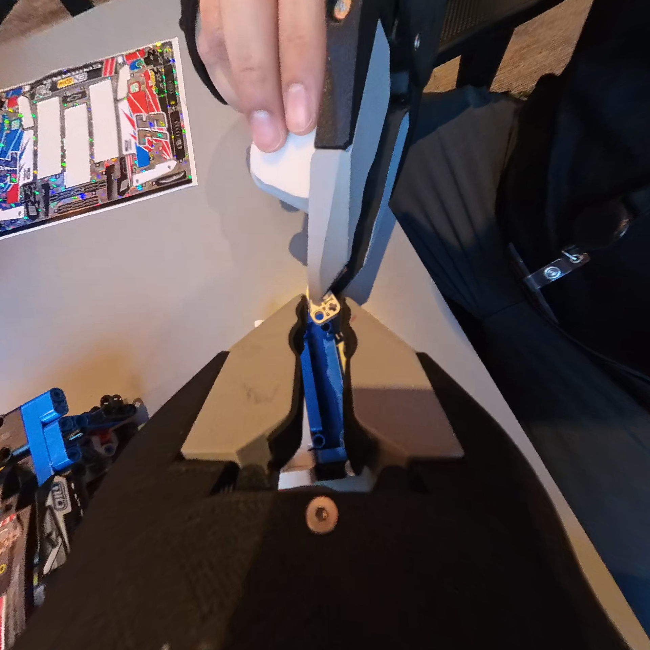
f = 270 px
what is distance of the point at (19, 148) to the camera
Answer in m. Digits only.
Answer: 0.236
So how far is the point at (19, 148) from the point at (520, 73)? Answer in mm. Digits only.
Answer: 1468
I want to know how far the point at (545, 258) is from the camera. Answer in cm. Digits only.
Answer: 23.1
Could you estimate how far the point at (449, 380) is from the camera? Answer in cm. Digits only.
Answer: 8.4
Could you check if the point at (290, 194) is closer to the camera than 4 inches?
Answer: No.
